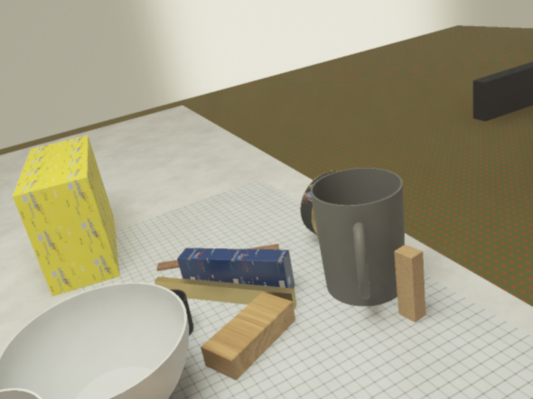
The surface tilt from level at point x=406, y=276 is 90 deg.
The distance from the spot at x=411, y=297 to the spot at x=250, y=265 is 17 centimetres.
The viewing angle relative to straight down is 66 deg.
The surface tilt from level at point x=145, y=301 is 77 deg.
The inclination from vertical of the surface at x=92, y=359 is 40 deg.
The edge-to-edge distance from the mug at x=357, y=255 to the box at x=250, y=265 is 3 centimetres.
